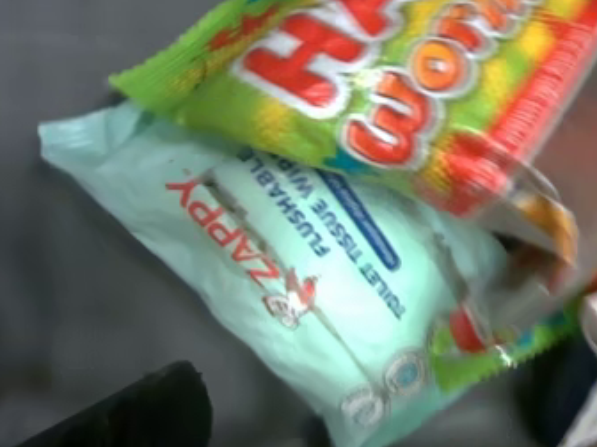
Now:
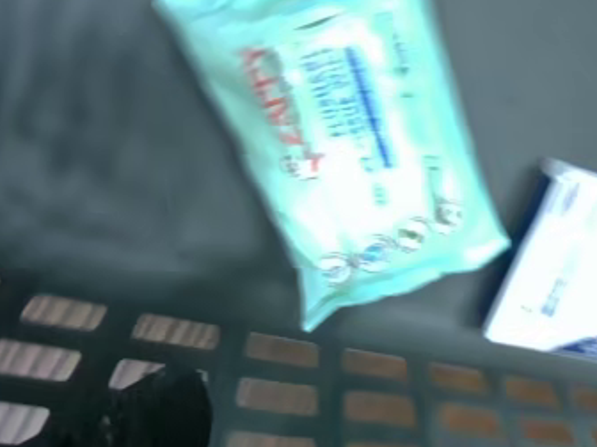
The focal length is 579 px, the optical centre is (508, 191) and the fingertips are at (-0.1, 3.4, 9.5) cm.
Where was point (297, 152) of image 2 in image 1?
[276, 287]
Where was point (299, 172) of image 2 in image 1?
[287, 310]
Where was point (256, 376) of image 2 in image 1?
out of view
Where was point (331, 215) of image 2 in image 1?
[342, 346]
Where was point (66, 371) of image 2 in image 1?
out of view
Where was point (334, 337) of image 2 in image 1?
out of view
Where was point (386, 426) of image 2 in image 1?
out of view
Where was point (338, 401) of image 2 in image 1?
out of view
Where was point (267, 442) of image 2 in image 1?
out of view
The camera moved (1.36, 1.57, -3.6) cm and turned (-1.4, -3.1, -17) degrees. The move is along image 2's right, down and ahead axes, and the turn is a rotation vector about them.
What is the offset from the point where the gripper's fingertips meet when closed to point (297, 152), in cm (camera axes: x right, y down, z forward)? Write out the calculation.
Match in image 1: (276, 287)
Lens distortion: small
With the camera's turn undone = (276, 287) rotated by (1.4, 3.1, 17) degrees = (296, 205)
Disparity in y = 205 - 152 = 53 px
Pixels from centre = 205 - 191 = 14 px
Depth = (focal length * move down - pixels from centre * move ahead) / disparity = (579 * 1.57 - 14 * (-3.6)) / 53 = (909.03 - (-50.4)) / 53 = 959.43 / 53 = 18.1 cm
Right of the camera = (x - centre x) * depth / focal length = (297 - 508) * 18.1 / 579 = -6.6 cm
Down from the camera = (y - centre y) * depth / focal length = (152 - 191) * 18.1 / 579 = -1.2 cm
From the fingertips = (right, down, depth) - fingertips = (-6.6, -1.2, 18.1) - (-0.1, 3.4, 9.5) = (-6.5, -4.6, 8.6) cm
Would closing now pinch that exact spot? no
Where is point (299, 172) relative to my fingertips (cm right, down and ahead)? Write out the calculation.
Match in image 1: (287, 310)
Lens distortion: small
With the camera's turn undone = (287, 310) rotated by (1.4, 3.1, 17) degrees = (300, 230)
Disparity in y = 230 - 172 = 58 px
Pixels from centre = 230 - 191 = 39 px
Depth = (focal length * move down - pixels from centre * move ahead) / disparity = (579 * 1.57 - 39 * (-3.6)) / 58 = (909.03 - (-140.4)) / 58 = 1049.43 / 58 = 18.1 cm
Right of the camera = (x - centre x) * depth / focal length = (299 - 508) * 18.1 / 579 = -6.5 cm
Down from the camera = (y - centre y) * depth / focal length = (172 - 191) * 18.1 / 579 = -0.6 cm
From the fingertips = (right, down, depth) - fingertips = (-6.5, -0.6, 18.1) - (-0.1, 3.4, 9.5) = (-6.4, -4.0, 8.6) cm
Would closing now pinch that exact spot? no
